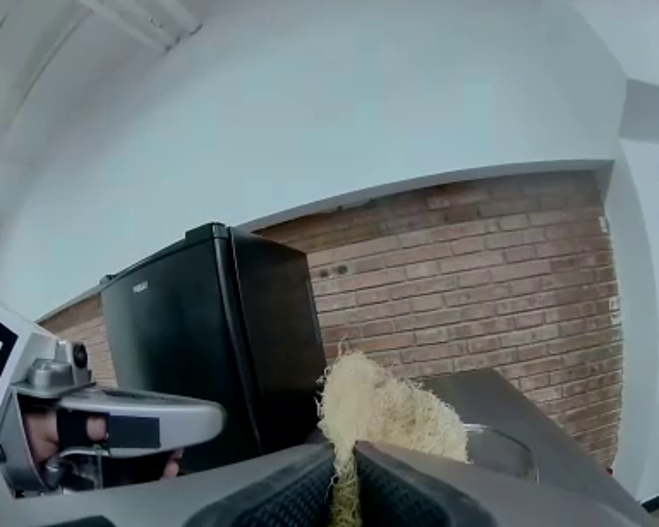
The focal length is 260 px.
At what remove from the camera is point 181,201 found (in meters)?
1.039

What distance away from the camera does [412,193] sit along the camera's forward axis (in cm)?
92.8

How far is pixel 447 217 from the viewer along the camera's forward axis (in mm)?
883

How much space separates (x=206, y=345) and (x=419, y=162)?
2.563ft

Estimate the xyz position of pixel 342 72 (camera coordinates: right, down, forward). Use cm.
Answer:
(3.7, -73.1, 90.7)

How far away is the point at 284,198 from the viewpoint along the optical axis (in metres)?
0.904

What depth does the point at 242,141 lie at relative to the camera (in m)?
0.982

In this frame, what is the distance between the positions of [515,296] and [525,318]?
0.090 meters

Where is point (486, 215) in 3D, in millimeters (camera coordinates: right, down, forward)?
(557, -190, 843)

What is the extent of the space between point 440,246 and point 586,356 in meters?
0.716

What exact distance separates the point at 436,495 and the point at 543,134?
42.28 inches

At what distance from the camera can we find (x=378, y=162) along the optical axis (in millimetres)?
829

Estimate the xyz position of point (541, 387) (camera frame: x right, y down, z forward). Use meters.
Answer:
(0.780, 0.426, 0.695)

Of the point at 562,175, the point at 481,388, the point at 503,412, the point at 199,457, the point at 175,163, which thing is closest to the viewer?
the point at 199,457

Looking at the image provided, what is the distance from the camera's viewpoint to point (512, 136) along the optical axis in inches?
28.41

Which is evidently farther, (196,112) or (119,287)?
(196,112)

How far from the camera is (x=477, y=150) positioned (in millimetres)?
749

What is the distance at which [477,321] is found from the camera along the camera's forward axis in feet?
2.636

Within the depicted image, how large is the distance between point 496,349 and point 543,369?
209mm

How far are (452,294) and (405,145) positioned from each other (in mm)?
529

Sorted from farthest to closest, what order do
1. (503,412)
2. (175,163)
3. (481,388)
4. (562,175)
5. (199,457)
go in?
(175,163), (562,175), (481,388), (503,412), (199,457)

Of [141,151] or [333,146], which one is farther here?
[141,151]
